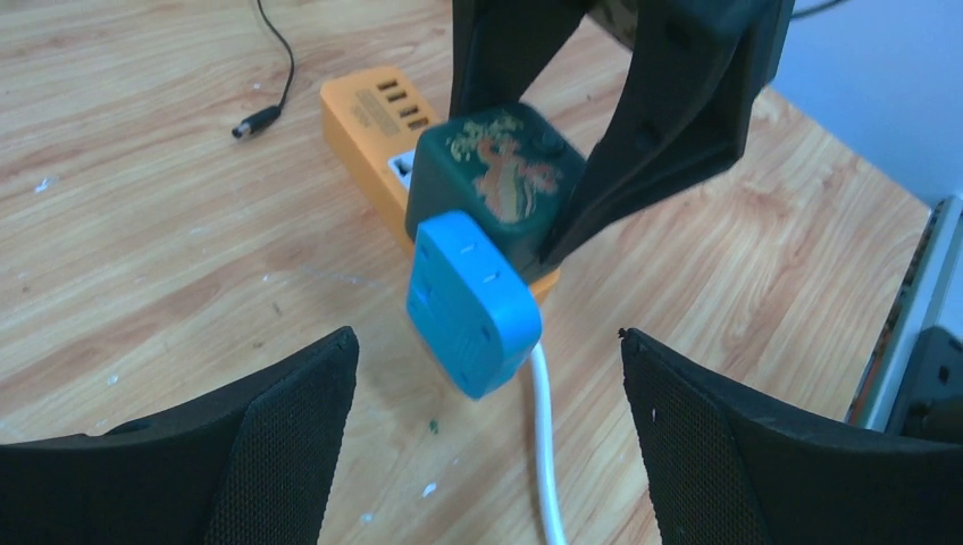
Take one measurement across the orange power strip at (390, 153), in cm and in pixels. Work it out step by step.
Real size ≈ 5.6 cm
Endpoints: (354, 179), (440, 119)
Apparent size = √((440 - 354)² + (179 - 119)²) = 105 px
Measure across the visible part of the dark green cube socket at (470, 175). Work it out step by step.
Real size ≈ 5.5 cm
Endpoints: (415, 157), (560, 204)
Apparent size = √((560 - 415)² + (204 - 157)²) = 152 px
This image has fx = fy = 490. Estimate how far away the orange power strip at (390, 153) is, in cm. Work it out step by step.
Distance = focal length × real size / apparent size = 490 × 5.6 / 105 = 26.1 cm
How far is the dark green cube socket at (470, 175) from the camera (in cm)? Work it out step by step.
Distance = focal length × real size / apparent size = 490 × 5.5 / 152 = 17.7 cm
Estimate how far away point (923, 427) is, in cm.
26.9
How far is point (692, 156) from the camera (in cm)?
15.7
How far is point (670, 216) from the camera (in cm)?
32.8
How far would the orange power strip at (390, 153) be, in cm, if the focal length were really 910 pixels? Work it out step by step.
Distance = focal length × real size / apparent size = 910 × 5.6 / 105 = 48.5 cm
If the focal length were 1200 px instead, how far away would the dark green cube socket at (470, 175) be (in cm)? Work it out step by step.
Distance = focal length × real size / apparent size = 1200 × 5.5 / 152 = 43.4 cm
